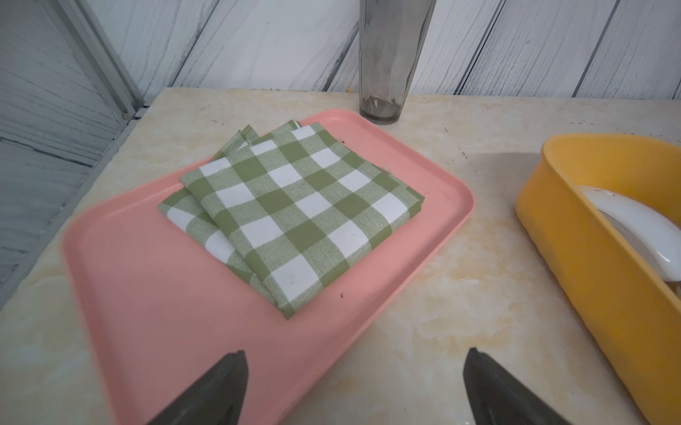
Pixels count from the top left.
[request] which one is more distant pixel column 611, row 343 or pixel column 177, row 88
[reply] Pixel column 177, row 88, I'd say.
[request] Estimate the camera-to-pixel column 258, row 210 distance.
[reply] About 18.5 centimetres from the camera.
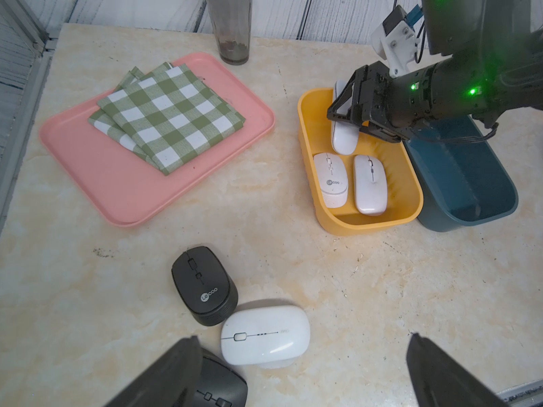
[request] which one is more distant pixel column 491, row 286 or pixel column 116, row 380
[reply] Pixel column 491, row 286, I'd say.
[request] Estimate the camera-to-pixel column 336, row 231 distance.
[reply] About 31.2 centimetres from the camera.
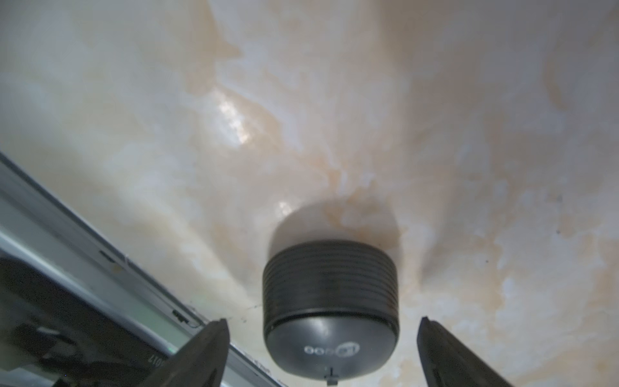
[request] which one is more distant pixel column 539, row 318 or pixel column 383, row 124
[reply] Pixel column 539, row 318, I'd say.
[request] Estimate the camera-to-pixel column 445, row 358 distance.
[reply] About 7.3 centimetres from the camera.
